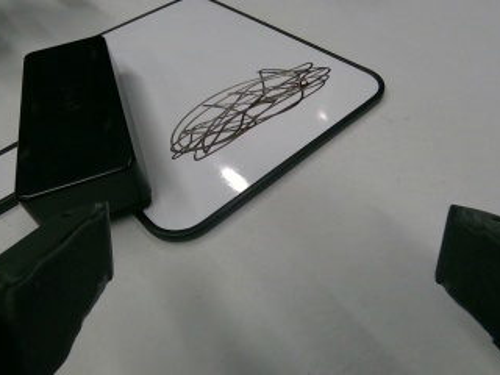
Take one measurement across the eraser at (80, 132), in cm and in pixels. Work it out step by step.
True size ~ 5.0 cm
Edges: (17, 149), (127, 120)
Apparent size = sqrt((127 - 17)**2 + (149 - 120)**2) = 114 px
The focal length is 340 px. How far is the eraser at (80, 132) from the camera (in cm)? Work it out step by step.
Depth = focal length * true size / apparent size = 340 * 5.0 / 114 = 14.9 cm
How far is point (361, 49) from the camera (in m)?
0.23
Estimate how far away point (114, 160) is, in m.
0.14
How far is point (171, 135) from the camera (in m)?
0.19
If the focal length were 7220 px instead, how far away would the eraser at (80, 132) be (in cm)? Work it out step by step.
Depth = focal length * true size / apparent size = 7220 * 5.0 / 114 = 316.7 cm
